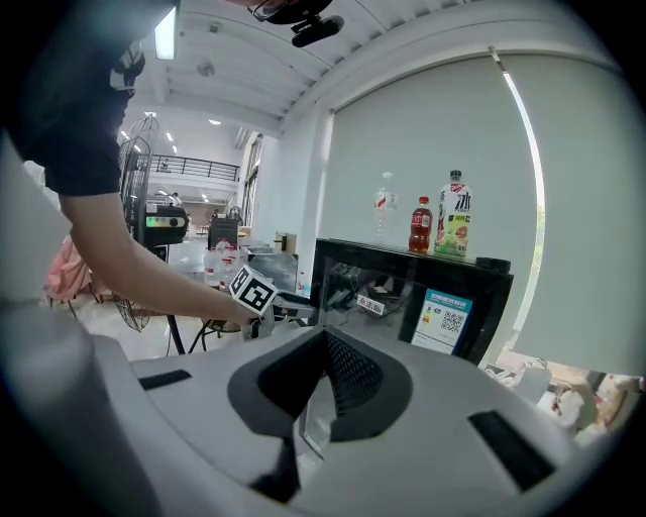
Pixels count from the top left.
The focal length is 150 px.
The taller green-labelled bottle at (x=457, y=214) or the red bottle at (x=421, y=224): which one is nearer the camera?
taller green-labelled bottle
